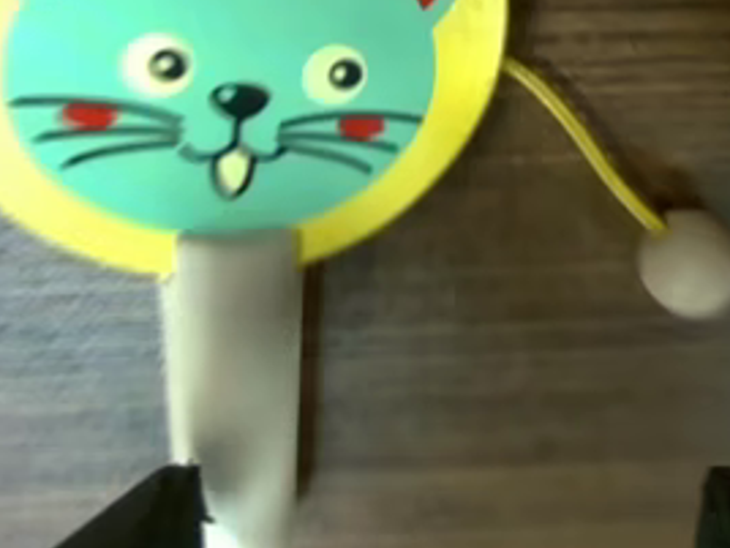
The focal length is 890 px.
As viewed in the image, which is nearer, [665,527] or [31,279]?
[31,279]

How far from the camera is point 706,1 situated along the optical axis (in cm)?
8.5

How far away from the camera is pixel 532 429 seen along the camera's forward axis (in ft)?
0.40

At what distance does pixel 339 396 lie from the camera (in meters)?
0.12

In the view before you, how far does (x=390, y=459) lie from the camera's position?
0.12 m

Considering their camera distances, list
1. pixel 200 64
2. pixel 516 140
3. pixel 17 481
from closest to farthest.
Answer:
pixel 200 64 < pixel 516 140 < pixel 17 481

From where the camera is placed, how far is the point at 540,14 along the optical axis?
0.284 ft

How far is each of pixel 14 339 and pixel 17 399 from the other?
10 mm

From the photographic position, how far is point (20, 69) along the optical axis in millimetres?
73

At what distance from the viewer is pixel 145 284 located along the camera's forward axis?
0.11 metres

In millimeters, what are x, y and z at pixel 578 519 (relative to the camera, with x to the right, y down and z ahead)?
(32, 36, 130)

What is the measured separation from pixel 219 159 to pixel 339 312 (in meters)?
0.03

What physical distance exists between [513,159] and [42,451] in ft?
0.24

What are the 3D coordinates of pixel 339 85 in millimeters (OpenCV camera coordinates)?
(-2, -17, 79)

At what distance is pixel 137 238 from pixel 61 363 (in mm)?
38

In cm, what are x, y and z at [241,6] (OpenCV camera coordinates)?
(-1.0, -2.2, 7.2)

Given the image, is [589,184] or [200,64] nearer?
[200,64]

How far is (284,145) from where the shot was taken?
81mm

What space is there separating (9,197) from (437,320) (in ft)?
0.17

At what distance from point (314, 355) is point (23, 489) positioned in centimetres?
4.7

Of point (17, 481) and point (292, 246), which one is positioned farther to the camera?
point (17, 481)

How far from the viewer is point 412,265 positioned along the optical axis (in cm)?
10.5

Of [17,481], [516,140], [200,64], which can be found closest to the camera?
[200,64]
